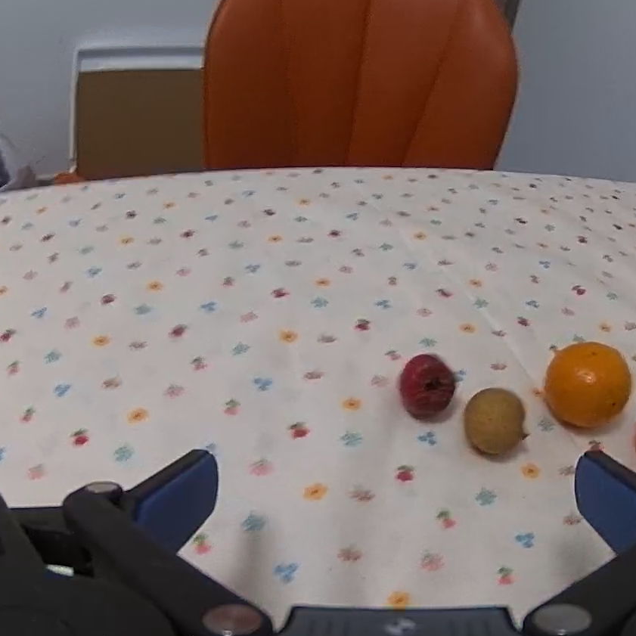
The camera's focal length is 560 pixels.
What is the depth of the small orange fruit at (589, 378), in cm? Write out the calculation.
True size ~ 3.8 cm
Edge pixels: (575, 425), (600, 343)
Size in the image = sqrt((600 - 575)**2 + (425 - 343)**2) = 86 px
Depth = focal length * true size / size in the image = 560 * 3.8 / 86 = 24.7 cm
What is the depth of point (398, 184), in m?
0.41
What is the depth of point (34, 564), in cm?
6.4
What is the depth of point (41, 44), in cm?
127.7
